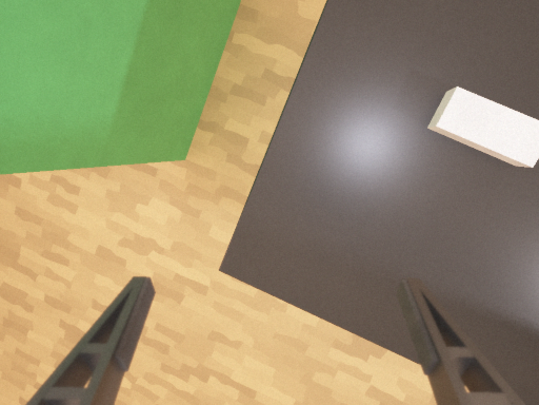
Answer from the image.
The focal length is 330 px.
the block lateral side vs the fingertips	right
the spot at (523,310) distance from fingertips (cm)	37.3
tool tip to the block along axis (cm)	21.9
